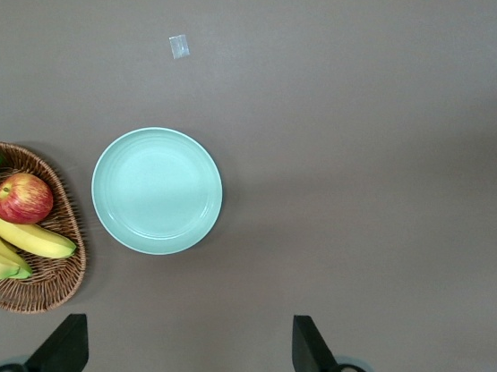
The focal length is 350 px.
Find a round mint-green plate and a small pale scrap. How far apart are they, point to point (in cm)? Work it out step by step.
Round mint-green plate: pixel (155, 185), depth ≈ 54.6 cm
Small pale scrap: pixel (179, 46), depth ≈ 50.5 cm
Gap in the image plane ≈ 20.6 cm
Depth gap = 54.6 - 50.5 = 4.1 cm
Distance = √(gap in the image plane² + depth gap²) = √(20.6² + 4.1²) = 21.0 cm
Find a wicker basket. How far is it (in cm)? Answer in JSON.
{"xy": [54, 282], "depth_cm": 57.1}
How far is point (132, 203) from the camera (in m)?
0.551
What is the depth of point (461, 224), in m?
0.562
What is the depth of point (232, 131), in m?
0.531
